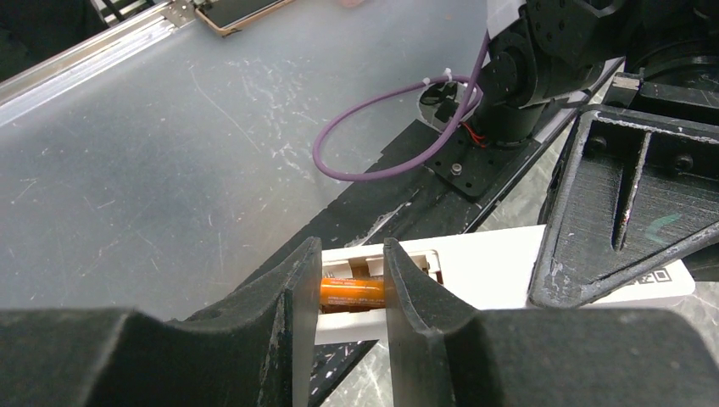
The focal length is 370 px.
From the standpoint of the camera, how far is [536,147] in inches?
16.11

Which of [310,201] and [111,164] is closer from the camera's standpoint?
[310,201]

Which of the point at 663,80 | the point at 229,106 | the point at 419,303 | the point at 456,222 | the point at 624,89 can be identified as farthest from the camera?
the point at 229,106

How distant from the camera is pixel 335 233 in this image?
0.360 metres

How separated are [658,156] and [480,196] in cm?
23.5

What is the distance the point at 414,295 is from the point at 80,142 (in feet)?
1.651

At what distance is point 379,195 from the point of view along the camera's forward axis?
380 millimetres

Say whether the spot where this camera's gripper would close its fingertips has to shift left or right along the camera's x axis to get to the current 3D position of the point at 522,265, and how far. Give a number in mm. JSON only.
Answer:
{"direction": "right", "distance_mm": 66}

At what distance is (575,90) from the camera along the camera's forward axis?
311 mm

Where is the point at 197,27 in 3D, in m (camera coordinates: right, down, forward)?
(-0.251, -0.259, 0.542)

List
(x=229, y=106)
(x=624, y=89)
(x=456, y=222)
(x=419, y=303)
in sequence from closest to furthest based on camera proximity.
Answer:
(x=419, y=303) → (x=624, y=89) → (x=456, y=222) → (x=229, y=106)

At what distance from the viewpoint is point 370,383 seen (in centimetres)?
29.8

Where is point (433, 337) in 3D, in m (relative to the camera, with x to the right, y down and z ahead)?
(0.007, 0.015, 0.041)

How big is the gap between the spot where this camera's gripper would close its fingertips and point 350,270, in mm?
11

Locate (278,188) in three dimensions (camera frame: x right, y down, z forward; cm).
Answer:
(-9.3, -1.4, 39.0)

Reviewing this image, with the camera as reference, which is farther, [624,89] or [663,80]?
[663,80]

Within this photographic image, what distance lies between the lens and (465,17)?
0.529m

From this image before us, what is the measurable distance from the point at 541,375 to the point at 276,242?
344 millimetres

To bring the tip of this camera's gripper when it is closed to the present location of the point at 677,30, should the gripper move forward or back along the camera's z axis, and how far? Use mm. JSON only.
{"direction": "forward", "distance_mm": 39}

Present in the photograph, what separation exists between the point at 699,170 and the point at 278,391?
16.9 centimetres

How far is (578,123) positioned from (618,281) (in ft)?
0.212

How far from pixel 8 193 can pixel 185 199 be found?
0.665 feet

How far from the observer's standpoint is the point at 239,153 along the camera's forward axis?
41.6cm

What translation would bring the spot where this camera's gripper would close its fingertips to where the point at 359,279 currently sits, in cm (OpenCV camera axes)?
(0.3, 1.4, 0.6)

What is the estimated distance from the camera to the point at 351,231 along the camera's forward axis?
36.0 centimetres

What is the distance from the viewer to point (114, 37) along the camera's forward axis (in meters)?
0.533

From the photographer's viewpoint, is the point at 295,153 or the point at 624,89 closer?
the point at 624,89
